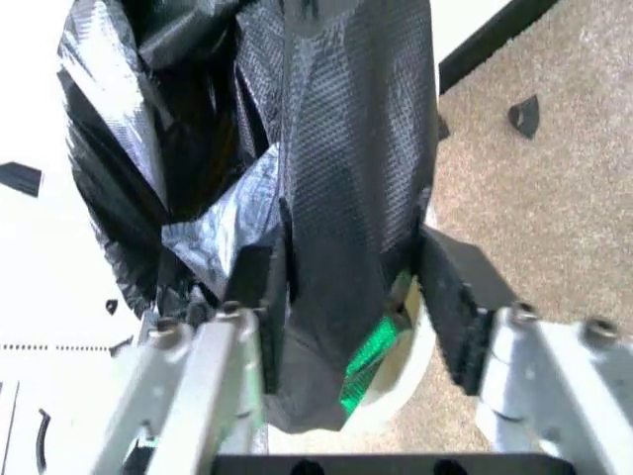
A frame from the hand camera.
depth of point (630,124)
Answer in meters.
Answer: 0.393
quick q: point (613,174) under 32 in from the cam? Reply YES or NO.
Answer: YES
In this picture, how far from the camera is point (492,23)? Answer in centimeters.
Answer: 48.8
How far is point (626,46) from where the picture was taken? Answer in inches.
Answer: 16.0
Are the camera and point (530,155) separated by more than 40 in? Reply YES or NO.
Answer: NO
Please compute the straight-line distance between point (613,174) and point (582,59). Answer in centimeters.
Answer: 13.2
